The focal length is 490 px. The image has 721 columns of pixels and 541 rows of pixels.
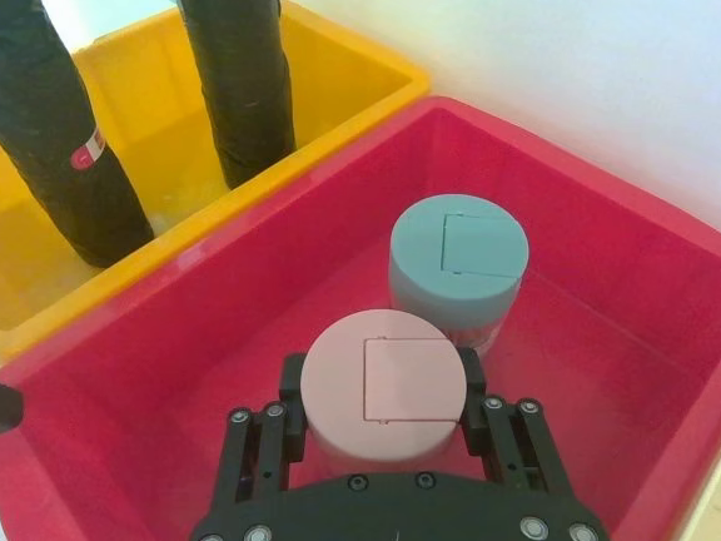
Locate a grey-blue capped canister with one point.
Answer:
(460, 259)

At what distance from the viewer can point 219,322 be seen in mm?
219

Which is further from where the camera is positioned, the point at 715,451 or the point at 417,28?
the point at 417,28

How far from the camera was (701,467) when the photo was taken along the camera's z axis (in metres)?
0.138

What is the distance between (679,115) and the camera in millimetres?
212

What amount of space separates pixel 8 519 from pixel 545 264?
0.239 metres

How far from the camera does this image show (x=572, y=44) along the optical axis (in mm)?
230

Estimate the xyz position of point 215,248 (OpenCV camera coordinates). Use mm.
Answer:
(-57, -9, 195)

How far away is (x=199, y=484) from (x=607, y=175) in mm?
220

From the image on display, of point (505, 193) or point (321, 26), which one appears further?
point (321, 26)

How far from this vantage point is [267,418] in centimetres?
14.2

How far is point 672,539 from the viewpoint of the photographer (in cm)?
12.5

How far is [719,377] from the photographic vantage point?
6.15 inches

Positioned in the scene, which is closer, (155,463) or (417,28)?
(155,463)

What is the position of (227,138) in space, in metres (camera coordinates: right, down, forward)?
(-0.073, -0.072, 0.269)

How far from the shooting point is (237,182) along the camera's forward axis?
0.964 feet

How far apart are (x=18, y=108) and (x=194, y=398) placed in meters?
0.140

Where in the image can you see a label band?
[88, 150]

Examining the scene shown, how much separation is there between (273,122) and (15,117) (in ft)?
0.379
